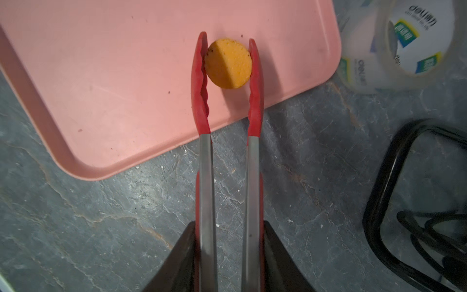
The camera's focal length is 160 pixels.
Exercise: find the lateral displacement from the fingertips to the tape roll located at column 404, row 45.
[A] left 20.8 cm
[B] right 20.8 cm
[B]
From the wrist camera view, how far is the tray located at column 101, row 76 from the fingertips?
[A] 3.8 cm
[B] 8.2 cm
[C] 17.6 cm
[C]
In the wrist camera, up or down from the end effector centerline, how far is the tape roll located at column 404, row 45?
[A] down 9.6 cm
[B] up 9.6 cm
[B]
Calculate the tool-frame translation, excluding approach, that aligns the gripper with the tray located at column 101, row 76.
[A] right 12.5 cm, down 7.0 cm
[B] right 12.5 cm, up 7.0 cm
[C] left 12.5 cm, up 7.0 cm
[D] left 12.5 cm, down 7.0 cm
[C]
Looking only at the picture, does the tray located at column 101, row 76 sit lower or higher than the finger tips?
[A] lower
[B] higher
[B]
